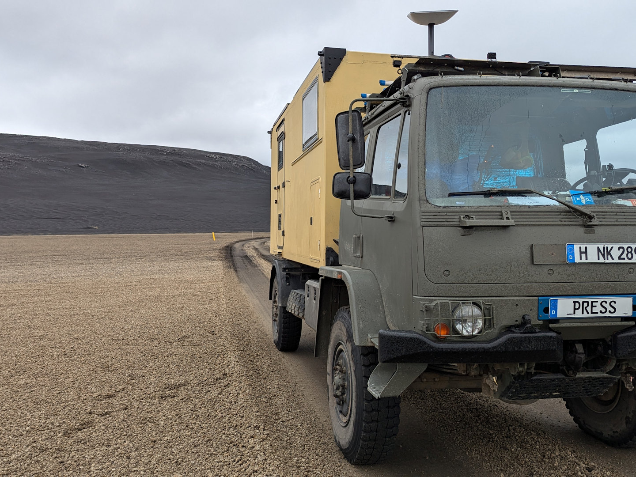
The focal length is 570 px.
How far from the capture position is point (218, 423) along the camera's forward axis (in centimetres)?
458

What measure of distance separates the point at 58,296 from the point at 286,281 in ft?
24.6

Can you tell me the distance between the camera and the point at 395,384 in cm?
330

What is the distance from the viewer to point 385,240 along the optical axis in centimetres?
362

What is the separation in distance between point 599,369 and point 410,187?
1602 mm

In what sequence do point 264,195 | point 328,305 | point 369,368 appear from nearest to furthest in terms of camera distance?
point 369,368 < point 328,305 < point 264,195

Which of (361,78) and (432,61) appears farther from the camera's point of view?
(361,78)

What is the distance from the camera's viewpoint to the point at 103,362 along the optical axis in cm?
670

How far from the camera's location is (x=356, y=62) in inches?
207

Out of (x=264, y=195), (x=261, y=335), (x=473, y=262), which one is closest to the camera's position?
(x=473, y=262)

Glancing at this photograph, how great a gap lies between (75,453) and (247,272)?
43.2ft

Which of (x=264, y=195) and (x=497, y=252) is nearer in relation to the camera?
(x=497, y=252)

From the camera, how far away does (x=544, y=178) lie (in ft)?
11.2

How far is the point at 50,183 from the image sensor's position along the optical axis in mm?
79602

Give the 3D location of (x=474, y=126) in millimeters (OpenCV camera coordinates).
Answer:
(953, -681, 3455)

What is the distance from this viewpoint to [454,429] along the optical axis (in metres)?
4.48

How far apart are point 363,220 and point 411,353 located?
133cm

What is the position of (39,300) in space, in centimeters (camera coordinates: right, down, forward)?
(-567, 126, 1179)

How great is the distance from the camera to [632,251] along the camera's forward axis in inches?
126

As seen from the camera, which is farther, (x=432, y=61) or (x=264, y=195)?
(x=264, y=195)

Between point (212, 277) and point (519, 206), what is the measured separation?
13.4 meters

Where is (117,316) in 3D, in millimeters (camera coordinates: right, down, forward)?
(-3427, 1332, 9851)

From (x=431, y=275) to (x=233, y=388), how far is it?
3125 millimetres
